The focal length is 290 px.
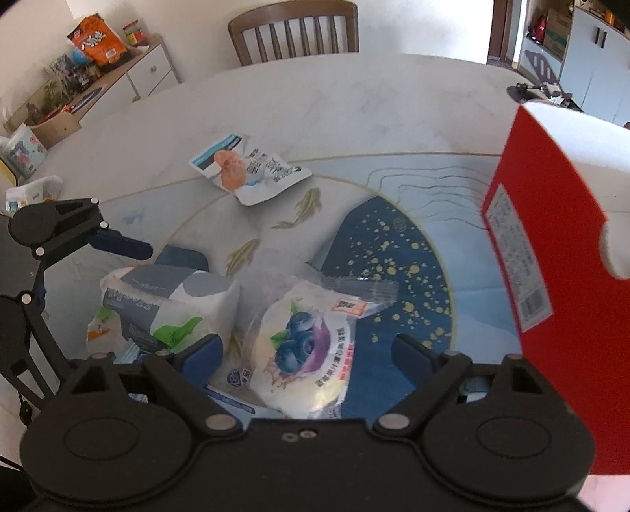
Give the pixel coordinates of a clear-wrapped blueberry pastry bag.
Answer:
(303, 351)

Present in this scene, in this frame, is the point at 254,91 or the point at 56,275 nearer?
the point at 56,275

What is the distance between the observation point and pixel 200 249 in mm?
237

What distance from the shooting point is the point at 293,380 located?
13.7 cm

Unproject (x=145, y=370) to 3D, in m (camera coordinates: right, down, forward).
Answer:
(-0.052, 0.032, 0.080)

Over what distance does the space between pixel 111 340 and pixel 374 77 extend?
434 mm

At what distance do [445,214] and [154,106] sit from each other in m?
0.508

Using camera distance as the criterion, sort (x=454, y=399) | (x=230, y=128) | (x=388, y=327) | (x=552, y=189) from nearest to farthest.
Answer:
1. (x=454, y=399)
2. (x=552, y=189)
3. (x=388, y=327)
4. (x=230, y=128)

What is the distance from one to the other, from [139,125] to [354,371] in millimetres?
494

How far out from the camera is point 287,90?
0.350 metres

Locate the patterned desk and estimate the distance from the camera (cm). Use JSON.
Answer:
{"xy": [354, 118], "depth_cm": 29.5}

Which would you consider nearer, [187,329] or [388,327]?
[187,329]

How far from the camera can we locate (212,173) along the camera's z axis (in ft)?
0.852

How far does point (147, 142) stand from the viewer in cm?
35.2

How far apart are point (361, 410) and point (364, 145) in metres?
0.235

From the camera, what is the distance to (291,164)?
268 mm

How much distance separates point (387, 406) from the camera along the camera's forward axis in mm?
158

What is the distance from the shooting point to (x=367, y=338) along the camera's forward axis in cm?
18.1

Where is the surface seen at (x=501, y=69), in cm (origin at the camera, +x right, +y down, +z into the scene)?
(35.0, -36.3, 34.9)
